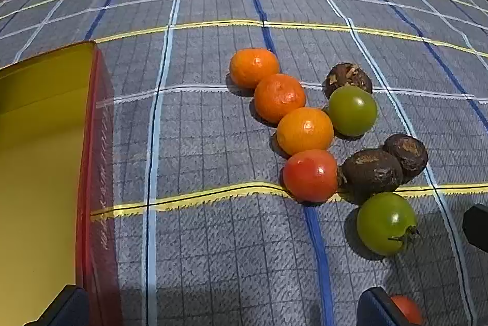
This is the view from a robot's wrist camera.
Does the large green tomato at 352,109 come after or before the image centre in a left-to-right scan?
Answer:
after
To shove the large green tomato at 352,109 toward the middle of the image, which side of it do you press on, left or right?
Answer:
right
Scanning upward from the bottom edge of the image, which of the small red tomato at 309,174 or the large green tomato at 352,109 do you hit last?
Answer:
the large green tomato
